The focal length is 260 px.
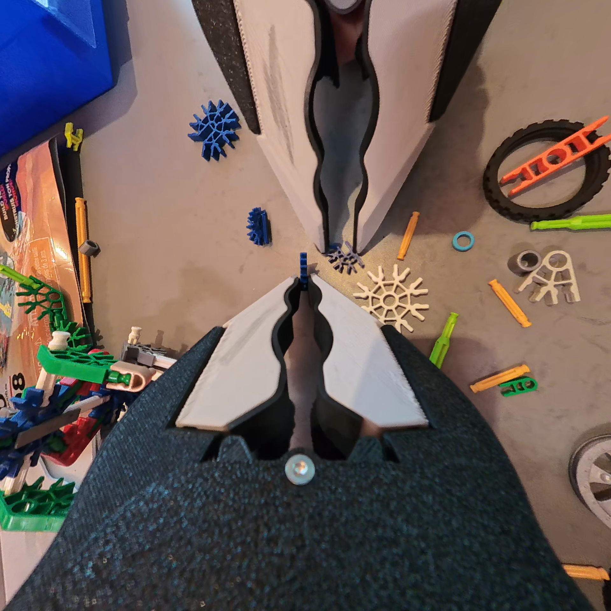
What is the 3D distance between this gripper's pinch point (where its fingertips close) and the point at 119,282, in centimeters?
15.3

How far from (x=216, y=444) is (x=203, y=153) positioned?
7.17 inches

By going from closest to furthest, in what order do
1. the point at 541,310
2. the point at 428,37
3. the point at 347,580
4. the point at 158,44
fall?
the point at 347,580
the point at 428,37
the point at 541,310
the point at 158,44

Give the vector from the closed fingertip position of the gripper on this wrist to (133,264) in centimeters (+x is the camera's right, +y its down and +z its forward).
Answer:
(-13.1, -1.5, 4.4)

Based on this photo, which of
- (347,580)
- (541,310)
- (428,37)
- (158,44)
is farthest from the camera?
(158,44)

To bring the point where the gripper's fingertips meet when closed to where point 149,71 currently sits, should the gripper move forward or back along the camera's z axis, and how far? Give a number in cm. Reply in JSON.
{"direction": "forward", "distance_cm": 4.5}

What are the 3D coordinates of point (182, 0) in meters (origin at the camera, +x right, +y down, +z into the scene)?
(-0.091, -0.226, 0.190)

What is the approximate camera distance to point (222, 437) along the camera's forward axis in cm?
6.2

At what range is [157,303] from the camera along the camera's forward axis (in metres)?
0.188

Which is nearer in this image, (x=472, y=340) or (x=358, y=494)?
(x=358, y=494)

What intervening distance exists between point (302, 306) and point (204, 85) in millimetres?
173

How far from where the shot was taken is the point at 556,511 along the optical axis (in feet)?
0.377

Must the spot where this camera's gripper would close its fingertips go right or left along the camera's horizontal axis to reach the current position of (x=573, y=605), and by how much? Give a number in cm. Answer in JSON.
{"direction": "right", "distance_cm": 4.1}

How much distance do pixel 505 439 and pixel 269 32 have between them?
0.623 ft

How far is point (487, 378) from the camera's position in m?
0.125

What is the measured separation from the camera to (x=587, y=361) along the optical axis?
0.374ft

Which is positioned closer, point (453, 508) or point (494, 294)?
point (453, 508)

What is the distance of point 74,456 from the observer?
139 millimetres

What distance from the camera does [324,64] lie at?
0.099 meters

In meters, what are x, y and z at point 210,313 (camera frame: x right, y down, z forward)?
(-0.064, 0.006, 0.174)

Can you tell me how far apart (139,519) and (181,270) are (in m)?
0.162

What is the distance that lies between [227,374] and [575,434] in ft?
0.502

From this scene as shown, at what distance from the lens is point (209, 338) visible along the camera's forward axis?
90mm

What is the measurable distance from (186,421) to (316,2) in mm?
132

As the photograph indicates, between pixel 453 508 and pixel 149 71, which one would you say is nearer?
pixel 453 508

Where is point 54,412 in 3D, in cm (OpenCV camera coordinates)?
(-11.7, 5.0, 11.9)

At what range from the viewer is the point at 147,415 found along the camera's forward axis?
65 millimetres
